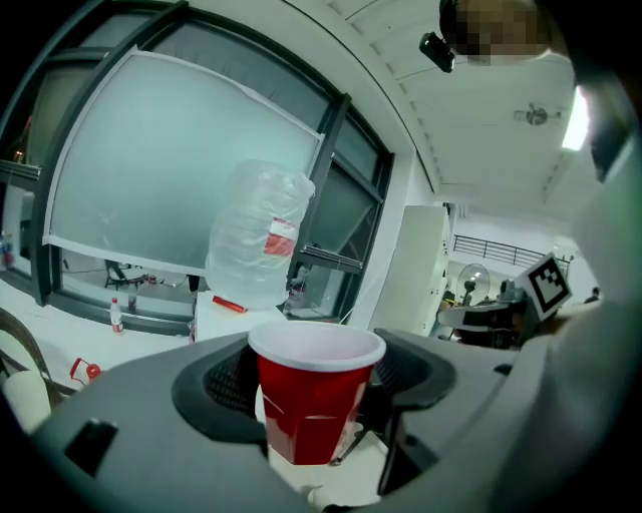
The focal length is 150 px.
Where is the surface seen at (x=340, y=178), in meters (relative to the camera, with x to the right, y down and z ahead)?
(0.194, -0.728, 1.333)

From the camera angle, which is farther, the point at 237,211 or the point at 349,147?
the point at 349,147

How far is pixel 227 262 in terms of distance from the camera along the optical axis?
0.37 meters

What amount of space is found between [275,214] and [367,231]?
1.44 meters

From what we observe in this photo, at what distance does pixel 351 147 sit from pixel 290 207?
1.49 m

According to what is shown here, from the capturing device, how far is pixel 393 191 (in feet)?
5.14

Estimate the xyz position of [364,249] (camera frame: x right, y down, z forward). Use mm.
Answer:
(495, -62, 1637)

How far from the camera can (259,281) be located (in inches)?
15.82

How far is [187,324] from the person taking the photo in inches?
29.22

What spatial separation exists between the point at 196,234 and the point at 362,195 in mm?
1524

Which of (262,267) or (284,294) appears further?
(284,294)

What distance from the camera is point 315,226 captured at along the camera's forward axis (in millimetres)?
1338

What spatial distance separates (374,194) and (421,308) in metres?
1.22

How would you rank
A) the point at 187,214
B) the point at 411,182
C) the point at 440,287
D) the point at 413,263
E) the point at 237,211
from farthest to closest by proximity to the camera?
the point at 440,287
the point at 411,182
the point at 413,263
the point at 187,214
the point at 237,211

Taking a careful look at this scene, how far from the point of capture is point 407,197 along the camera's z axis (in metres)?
1.47

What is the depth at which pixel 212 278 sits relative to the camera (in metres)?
0.39

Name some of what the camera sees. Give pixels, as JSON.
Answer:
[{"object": "cup", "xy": [315, 401]}]

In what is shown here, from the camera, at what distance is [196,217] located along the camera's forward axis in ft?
2.30
